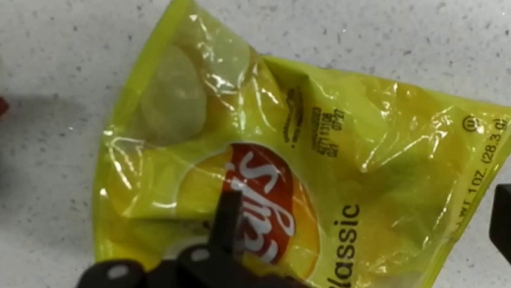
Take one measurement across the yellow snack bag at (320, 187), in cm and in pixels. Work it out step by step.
Physical span ~ 14.6 cm
Opposite edges: (111, 117), (460, 234)
Span in the image = sqrt((460 - 111)**2 + (234 - 117)**2) = 368 px
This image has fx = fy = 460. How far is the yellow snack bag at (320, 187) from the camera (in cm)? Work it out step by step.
Distance = focal length * physical span / span in the image = 460 * 14.6 / 368 = 18.2 cm
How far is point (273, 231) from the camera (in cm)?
16.9
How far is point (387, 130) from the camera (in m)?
0.183
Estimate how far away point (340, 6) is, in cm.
18.3
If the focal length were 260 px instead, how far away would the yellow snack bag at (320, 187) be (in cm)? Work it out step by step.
Distance = focal length * physical span / span in the image = 260 * 14.6 / 368 = 10.3 cm
